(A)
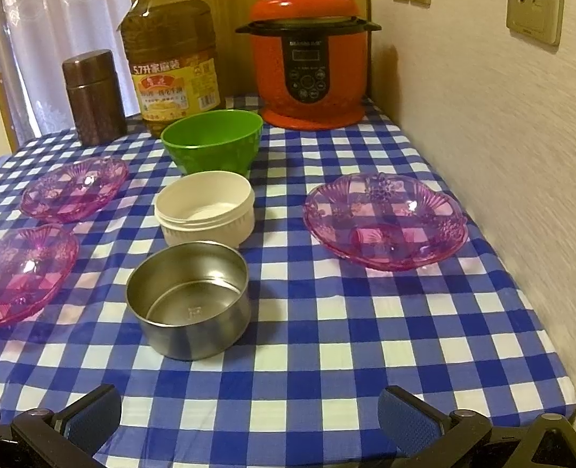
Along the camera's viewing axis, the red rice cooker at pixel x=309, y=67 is 0.638m out.
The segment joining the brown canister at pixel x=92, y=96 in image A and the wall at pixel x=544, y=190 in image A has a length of 0.789m.
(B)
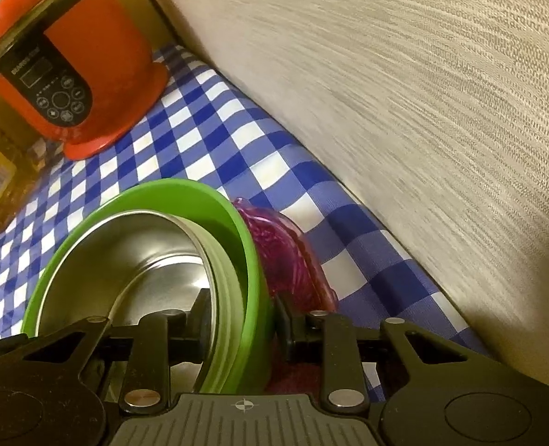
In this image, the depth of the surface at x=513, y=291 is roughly 0.111m.
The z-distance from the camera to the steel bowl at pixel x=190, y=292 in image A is 0.386m.
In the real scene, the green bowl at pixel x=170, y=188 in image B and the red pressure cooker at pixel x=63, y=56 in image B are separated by 0.298m, point to point.
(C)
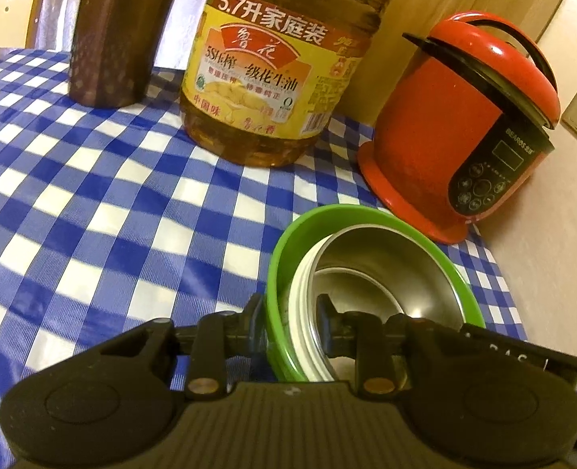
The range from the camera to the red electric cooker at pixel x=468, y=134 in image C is 0.251m.
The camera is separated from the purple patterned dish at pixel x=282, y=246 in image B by 0.168m.
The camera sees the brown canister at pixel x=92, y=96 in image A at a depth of 0.717m.
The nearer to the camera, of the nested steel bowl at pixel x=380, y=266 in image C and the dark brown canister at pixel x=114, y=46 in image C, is the nested steel bowl.
